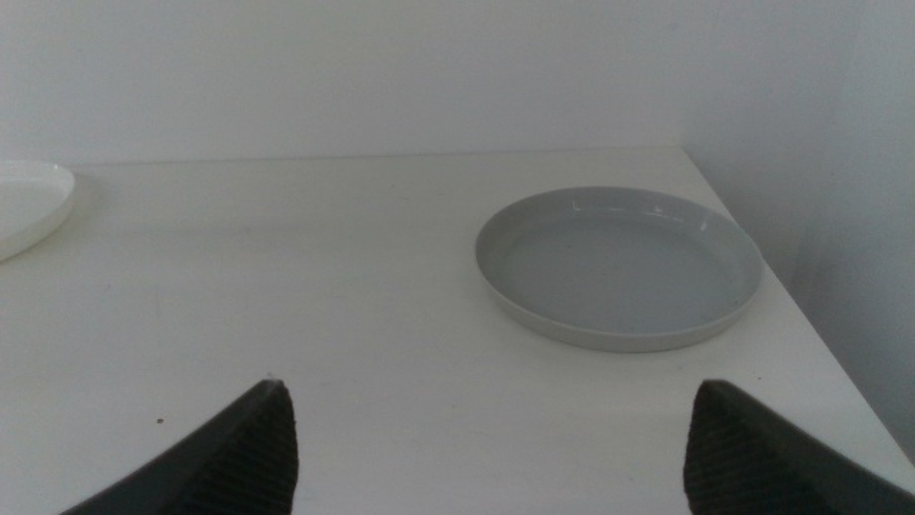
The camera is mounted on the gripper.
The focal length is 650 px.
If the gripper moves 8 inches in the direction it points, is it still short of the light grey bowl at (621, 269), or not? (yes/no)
Yes
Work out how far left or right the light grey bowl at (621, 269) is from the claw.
Best guess: 10.3 centimeters right.
